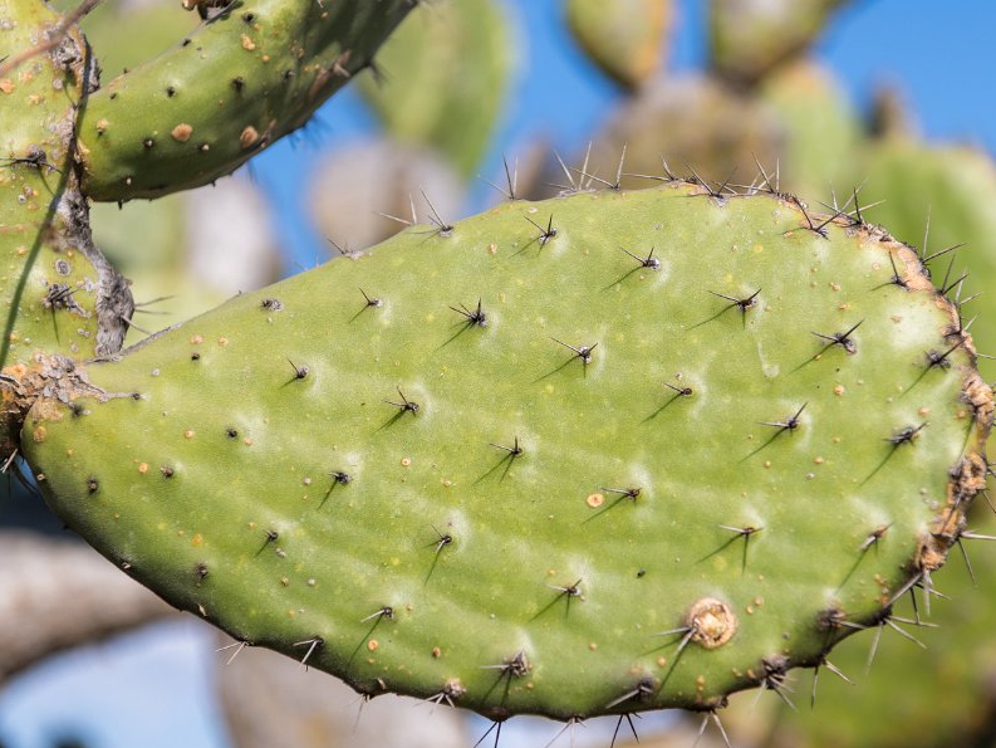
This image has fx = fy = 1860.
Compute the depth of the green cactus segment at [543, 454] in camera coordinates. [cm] 57.5 cm
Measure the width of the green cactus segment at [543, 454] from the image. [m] 0.157 m
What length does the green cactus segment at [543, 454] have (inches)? 11.4 in
